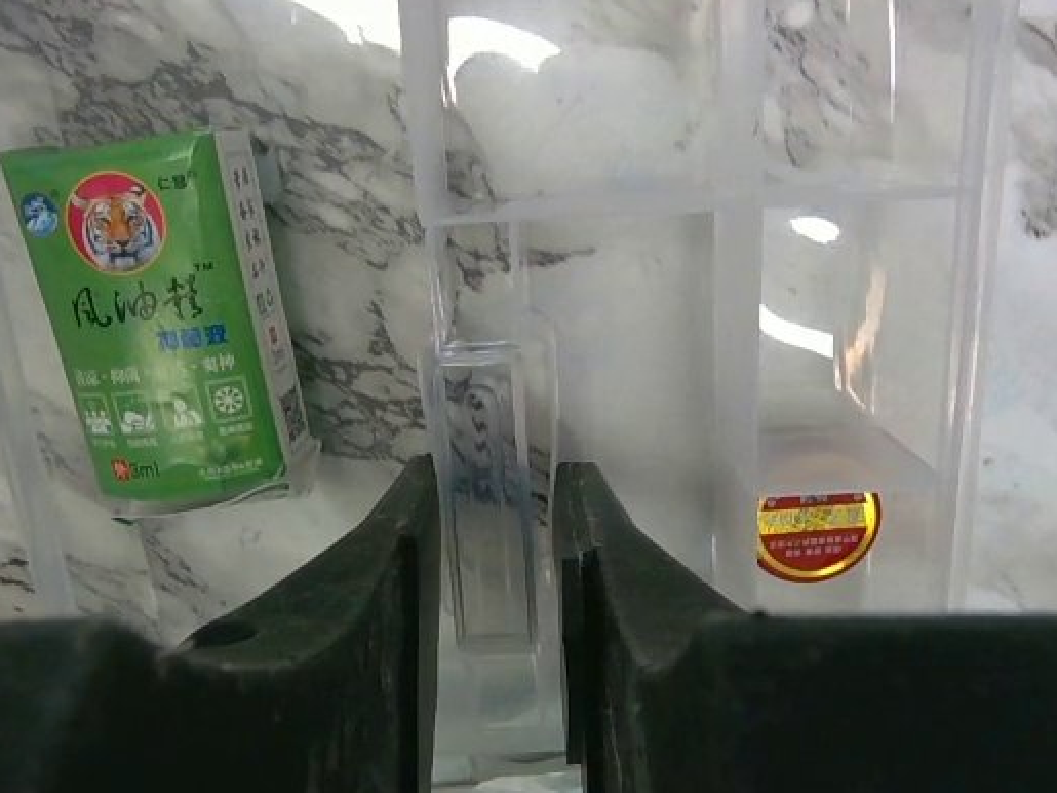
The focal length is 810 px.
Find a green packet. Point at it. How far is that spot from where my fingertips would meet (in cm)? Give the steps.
Where the fingertips would meet: pixel (504, 472), depth ≈ 14.9 cm
Green packet: pixel (142, 231), depth ≈ 11.9 cm
Ahead = object depth − fingertip depth = 11.9 − 14.9 = -3.0 cm
Right of the fingertips ≈ -5.2 cm
Down from the fingertips ≈ -3.9 cm
Straight-line distance = √(ahead² + right² + down²) = √((-3.0)² + (-5.2)² + (-3.9)²) = 7.2 cm
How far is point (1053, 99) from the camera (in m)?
0.139
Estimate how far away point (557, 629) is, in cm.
16.1
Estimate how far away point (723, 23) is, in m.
0.135
